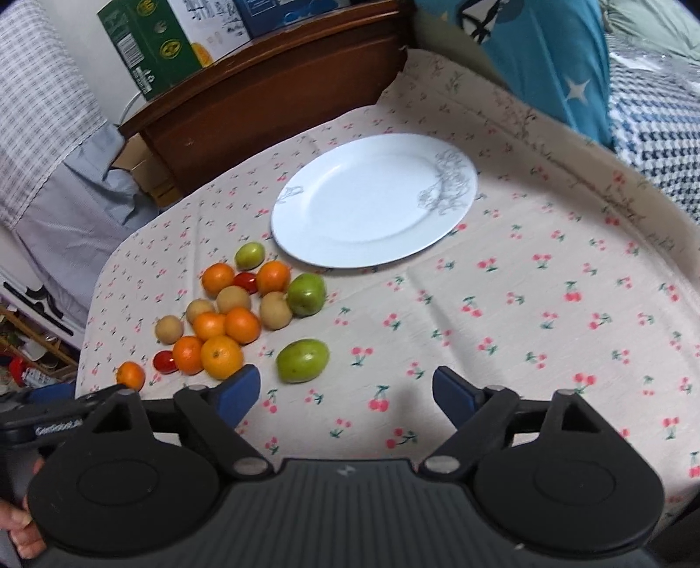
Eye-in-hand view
Which of these two is further from the camera: the blue cushion at (543,57), the plate at (306,245)?
1) the blue cushion 2) the plate
2
Determine whether the spot at (266,28) is positioned at a distance of less than 20 centimeters from the camera.
1) Yes 2) No
2
Is the spot at (217,154) more distant from the camera than 76 centimeters?
1) Yes 2) No
2
Which of the spot at (501,297) and the spot at (378,45) is at the greater distance from the camera?
1) the spot at (501,297) 2) the spot at (378,45)
2
